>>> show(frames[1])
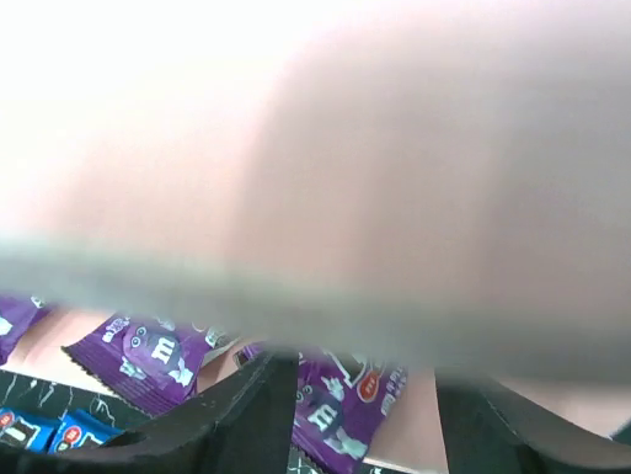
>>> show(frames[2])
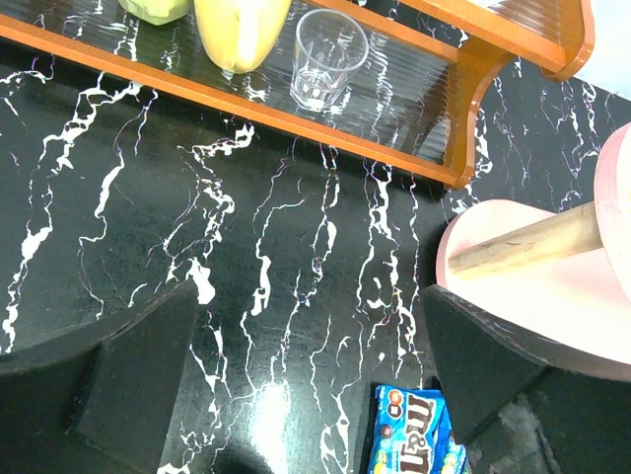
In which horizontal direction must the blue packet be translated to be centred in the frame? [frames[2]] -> left
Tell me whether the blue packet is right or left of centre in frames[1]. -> left
